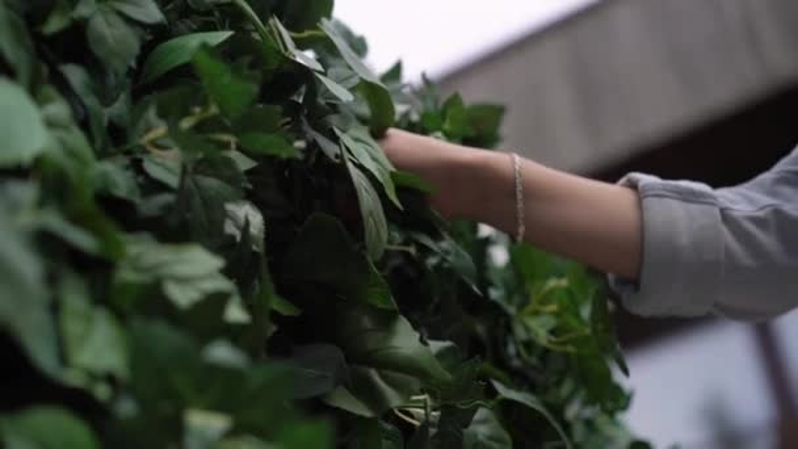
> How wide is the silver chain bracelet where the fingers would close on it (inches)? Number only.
0.2
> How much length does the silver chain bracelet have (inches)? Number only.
2.4
